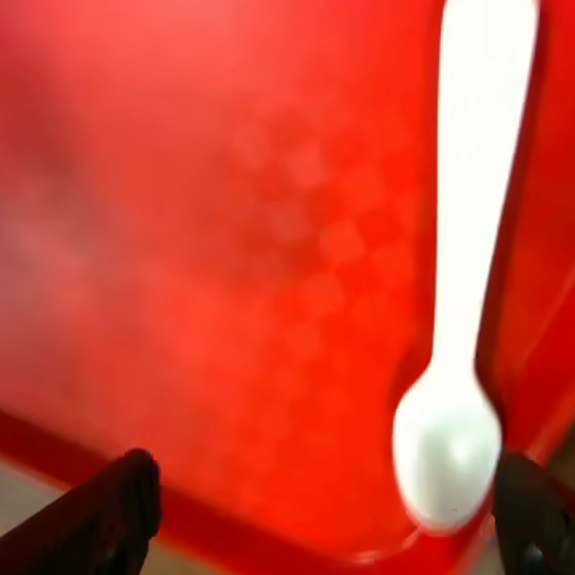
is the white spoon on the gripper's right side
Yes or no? Yes.
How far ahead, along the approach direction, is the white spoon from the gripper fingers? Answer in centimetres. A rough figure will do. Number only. 5
